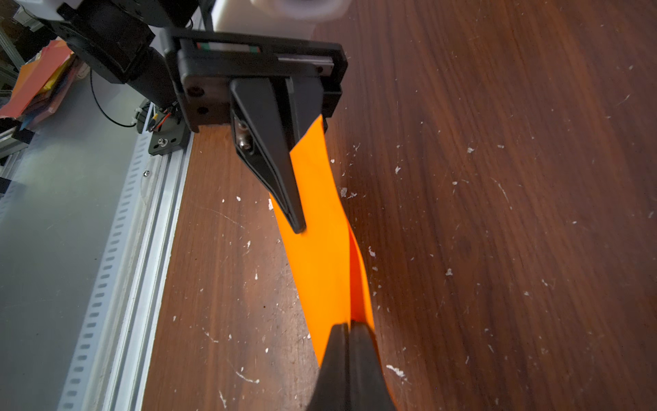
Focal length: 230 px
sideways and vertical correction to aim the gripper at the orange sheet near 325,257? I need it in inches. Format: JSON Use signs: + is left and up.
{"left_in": 0.3, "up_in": 0.8}
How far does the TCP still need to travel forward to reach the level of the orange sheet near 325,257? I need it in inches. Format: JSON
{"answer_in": 0.9}
